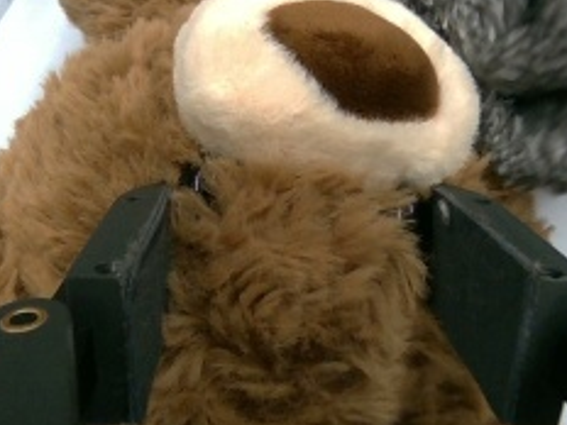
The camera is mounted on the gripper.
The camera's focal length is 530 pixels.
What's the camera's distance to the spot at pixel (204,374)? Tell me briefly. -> The distance between the lens and the spot at pixel (204,374) is 8.1cm.
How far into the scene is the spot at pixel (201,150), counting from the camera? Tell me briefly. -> The estimated depth of the spot at pixel (201,150) from the camera is 9.0cm.
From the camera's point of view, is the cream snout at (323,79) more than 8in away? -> nope
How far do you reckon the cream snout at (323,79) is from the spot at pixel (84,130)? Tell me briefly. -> Between the cream snout at (323,79) and the spot at pixel (84,130), the distance is 4.4cm.
